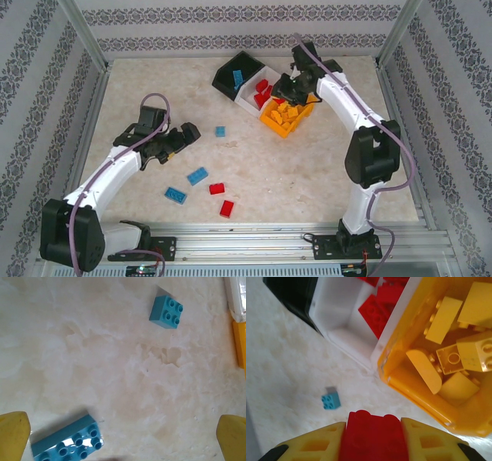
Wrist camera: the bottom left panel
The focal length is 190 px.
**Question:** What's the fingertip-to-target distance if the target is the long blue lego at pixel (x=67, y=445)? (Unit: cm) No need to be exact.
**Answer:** Approximately 11 centimetres

